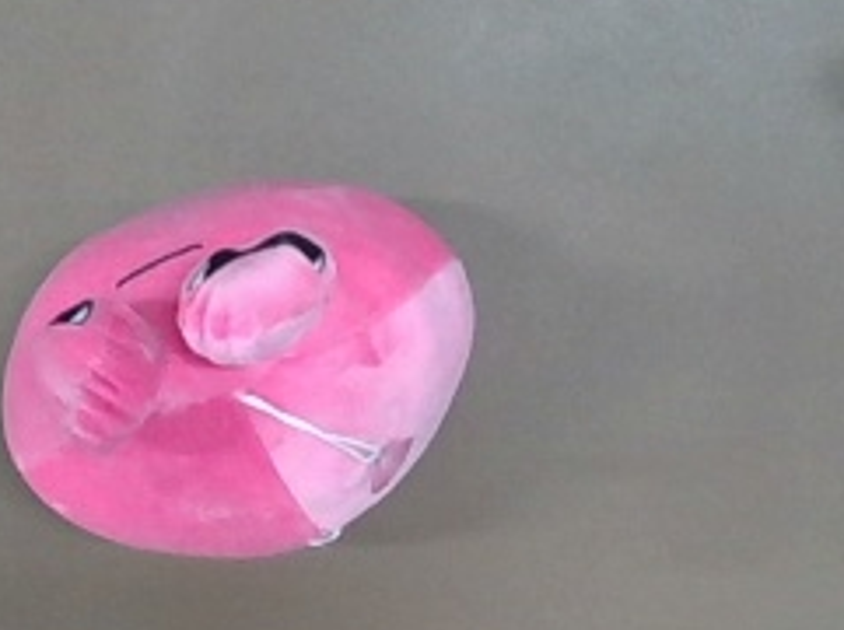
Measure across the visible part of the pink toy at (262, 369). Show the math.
Physical size ≈ 17.3 cm
Edge pixels: (8, 369), (464, 369)
Apparent size = 464 − 8 = 456 px
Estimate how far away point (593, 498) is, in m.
0.628
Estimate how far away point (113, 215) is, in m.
0.607
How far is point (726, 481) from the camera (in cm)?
62.7
